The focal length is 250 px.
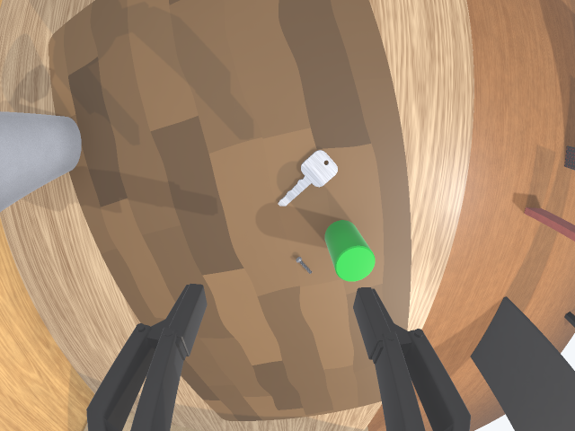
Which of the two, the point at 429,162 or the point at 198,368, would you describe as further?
the point at 198,368

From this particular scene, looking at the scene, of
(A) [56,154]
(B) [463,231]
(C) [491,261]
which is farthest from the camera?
(C) [491,261]

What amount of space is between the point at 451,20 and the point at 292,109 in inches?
7.48

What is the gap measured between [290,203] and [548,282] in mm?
2260

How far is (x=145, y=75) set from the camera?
0.547 ft

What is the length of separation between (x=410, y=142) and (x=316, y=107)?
8.8 centimetres

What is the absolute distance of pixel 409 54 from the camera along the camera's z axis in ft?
0.544

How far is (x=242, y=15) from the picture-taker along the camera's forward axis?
15.3cm

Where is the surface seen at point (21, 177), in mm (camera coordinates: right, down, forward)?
(-202, -29, 108)

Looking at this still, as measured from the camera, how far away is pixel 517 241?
0.955 m

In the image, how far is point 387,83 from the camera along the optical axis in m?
0.174

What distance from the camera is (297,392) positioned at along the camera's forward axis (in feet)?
1.020

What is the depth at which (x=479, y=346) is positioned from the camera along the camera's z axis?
121.6cm

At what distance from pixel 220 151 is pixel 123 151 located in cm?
9.7

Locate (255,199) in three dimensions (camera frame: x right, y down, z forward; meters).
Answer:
(-0.027, -0.013, 0.207)

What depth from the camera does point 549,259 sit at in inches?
40.13

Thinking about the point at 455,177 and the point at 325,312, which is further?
the point at 325,312
